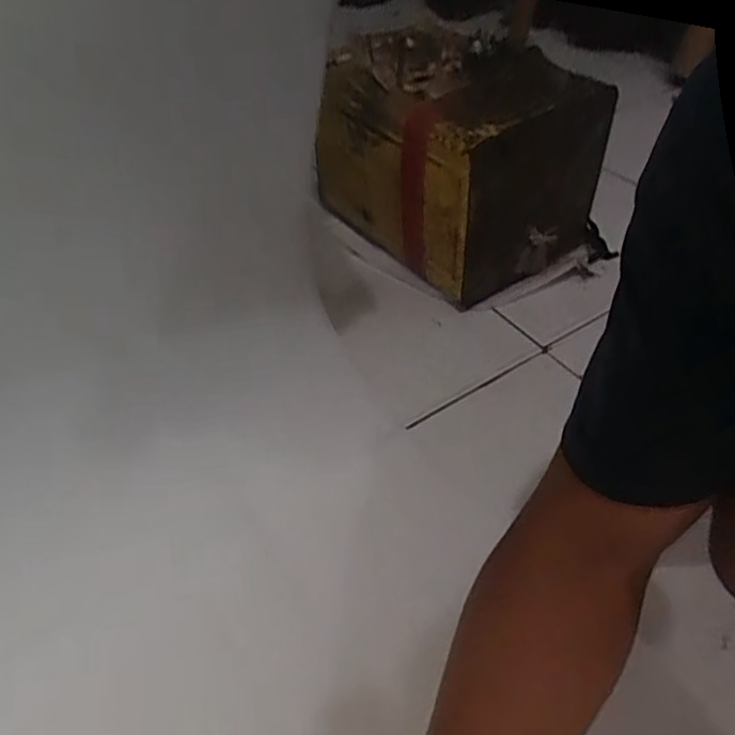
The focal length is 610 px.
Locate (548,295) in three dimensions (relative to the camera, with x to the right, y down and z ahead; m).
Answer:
(0.245, -0.098, 0.820)

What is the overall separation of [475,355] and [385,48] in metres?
0.457

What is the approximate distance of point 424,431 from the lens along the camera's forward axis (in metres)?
0.681

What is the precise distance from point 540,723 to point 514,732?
0.015 meters

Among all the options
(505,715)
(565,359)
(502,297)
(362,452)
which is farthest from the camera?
(502,297)

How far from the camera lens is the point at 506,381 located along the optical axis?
725 millimetres

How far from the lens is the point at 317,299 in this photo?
80.4 cm

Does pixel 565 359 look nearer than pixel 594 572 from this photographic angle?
No

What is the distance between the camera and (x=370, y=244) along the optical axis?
930 millimetres

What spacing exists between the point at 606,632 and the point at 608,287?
58.1 cm

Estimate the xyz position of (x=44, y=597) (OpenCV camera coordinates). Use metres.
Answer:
(-0.297, 0.212, 0.557)

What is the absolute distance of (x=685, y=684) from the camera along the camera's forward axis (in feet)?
1.631

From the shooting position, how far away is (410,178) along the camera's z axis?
2.392 feet

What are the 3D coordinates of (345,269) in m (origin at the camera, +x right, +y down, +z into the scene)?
(-0.032, -0.142, 0.878)

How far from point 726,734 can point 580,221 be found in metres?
0.606

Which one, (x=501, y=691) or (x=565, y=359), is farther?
(x=565, y=359)

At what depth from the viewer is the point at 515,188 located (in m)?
0.728

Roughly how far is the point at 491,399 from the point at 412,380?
0.313 ft

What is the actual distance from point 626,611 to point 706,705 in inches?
9.83

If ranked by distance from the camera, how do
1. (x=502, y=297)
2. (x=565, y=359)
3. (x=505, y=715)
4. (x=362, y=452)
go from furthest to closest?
(x=502, y=297), (x=565, y=359), (x=362, y=452), (x=505, y=715)

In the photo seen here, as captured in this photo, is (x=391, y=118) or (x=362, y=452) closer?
(x=362, y=452)

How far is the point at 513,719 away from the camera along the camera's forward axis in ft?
1.046

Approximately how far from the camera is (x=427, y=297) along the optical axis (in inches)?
33.14
